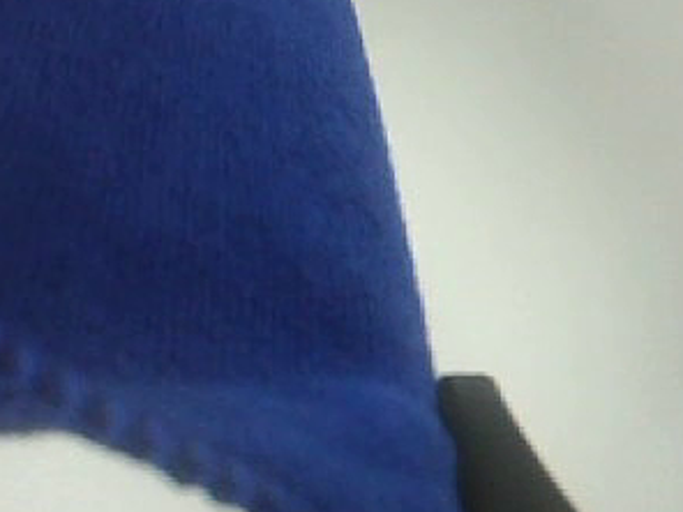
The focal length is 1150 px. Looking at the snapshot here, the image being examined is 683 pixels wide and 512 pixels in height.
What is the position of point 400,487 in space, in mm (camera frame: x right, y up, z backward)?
(5, -19, -95)

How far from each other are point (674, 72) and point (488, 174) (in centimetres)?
8.0

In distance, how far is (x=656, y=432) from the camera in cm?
38.9

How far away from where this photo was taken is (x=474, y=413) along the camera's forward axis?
0.109 m

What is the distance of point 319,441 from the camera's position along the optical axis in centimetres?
9.6

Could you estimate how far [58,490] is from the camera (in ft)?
1.527

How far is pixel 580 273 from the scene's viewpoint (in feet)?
1.361

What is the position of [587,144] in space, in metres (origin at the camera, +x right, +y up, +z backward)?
(0.093, 0.042, -0.429)

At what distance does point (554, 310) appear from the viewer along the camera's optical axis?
0.414 m

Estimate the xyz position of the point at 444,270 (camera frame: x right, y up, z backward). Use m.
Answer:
(0.039, -0.006, -0.435)

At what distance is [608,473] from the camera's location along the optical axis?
0.391 m

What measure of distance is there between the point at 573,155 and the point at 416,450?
0.343 metres

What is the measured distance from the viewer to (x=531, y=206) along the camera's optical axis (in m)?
0.429

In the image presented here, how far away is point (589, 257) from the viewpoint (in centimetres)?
41.5
